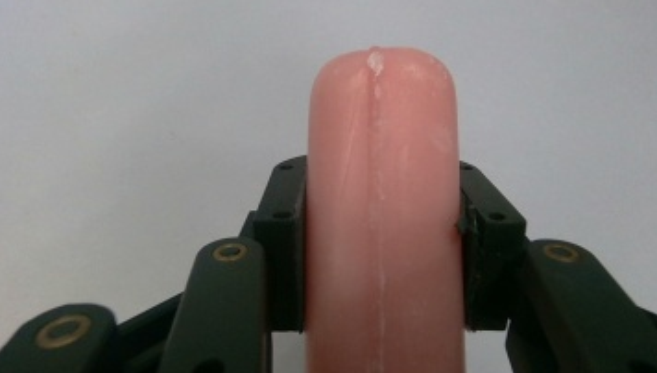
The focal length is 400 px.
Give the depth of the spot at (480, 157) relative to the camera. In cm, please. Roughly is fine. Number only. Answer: 18
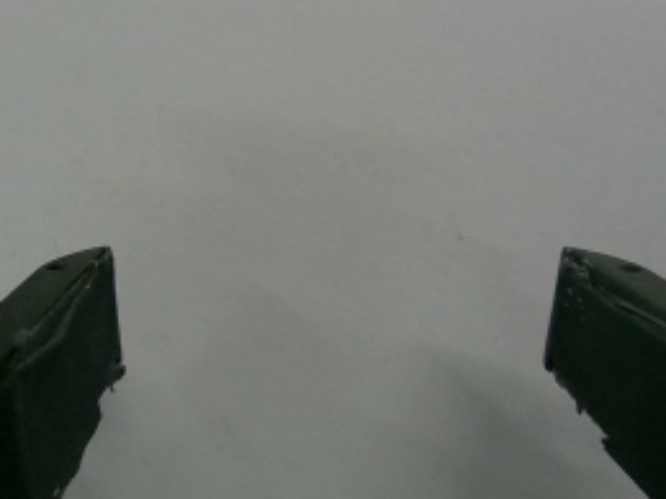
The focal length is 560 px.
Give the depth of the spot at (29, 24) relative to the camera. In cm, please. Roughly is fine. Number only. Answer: 18
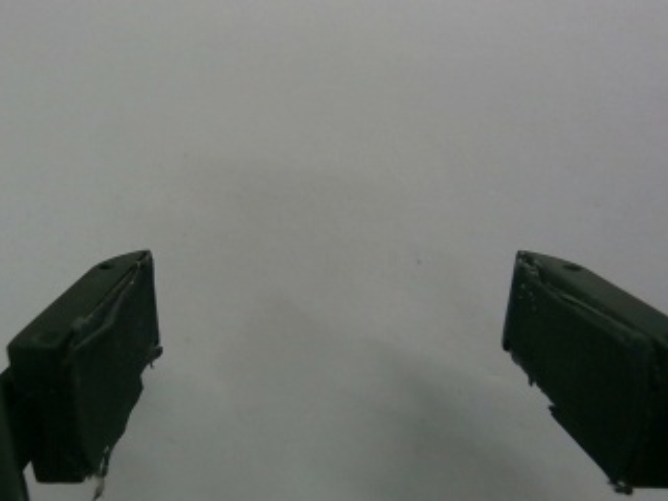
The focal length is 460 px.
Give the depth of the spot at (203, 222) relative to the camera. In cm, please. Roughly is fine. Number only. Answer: 15
